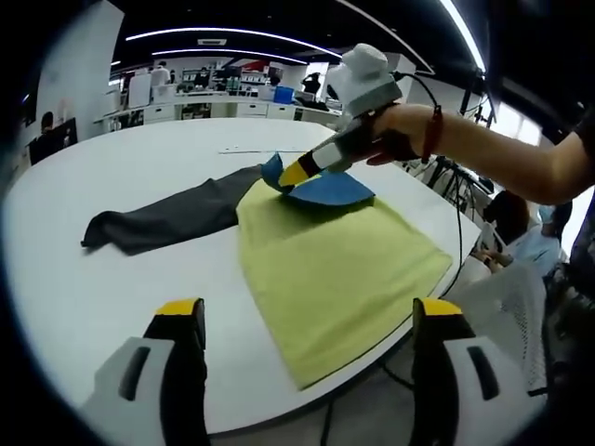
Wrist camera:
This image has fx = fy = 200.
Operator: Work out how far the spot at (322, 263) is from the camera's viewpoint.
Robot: 25.8 centimetres
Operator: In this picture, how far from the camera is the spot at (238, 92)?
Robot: 456.6 centimetres
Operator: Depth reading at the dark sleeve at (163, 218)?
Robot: 24.2 centimetres
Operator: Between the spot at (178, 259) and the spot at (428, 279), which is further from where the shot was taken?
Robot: the spot at (428, 279)
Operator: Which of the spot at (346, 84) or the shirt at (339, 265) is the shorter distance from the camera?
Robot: the spot at (346, 84)
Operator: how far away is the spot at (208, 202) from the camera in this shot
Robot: 30.5 centimetres
